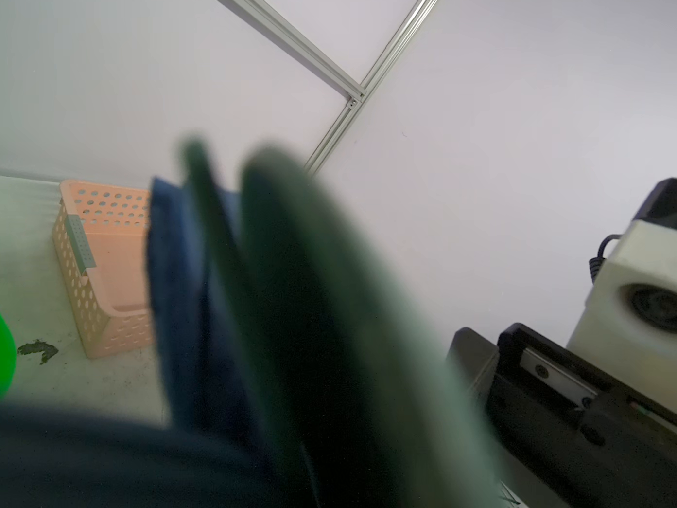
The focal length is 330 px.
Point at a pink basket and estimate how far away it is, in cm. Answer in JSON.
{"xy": [102, 223], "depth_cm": 48.7}
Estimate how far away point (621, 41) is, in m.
0.619
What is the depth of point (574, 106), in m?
0.654
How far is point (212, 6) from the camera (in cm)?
51.8
